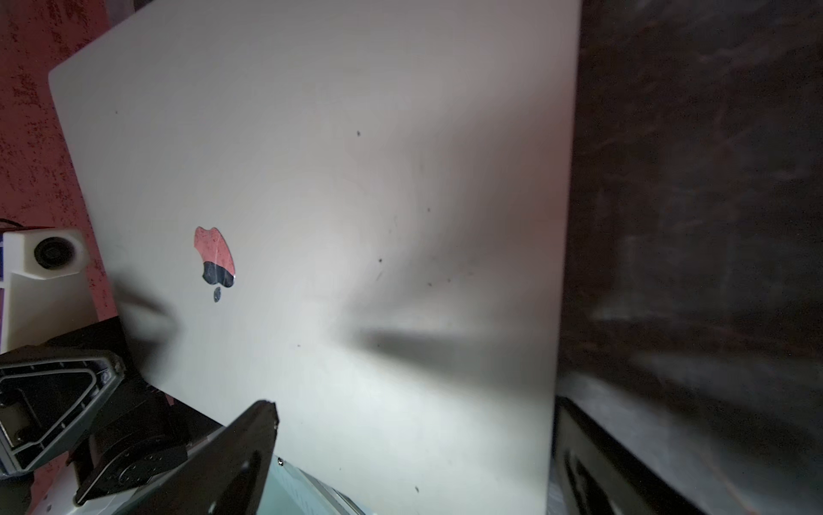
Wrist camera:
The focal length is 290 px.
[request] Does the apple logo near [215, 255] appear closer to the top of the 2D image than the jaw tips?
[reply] yes
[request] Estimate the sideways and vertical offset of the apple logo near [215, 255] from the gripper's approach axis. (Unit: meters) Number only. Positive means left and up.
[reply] [0.096, 0.023]
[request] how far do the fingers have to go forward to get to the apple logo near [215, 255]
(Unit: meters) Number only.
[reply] 0.064
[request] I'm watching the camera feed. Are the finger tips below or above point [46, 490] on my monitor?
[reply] above
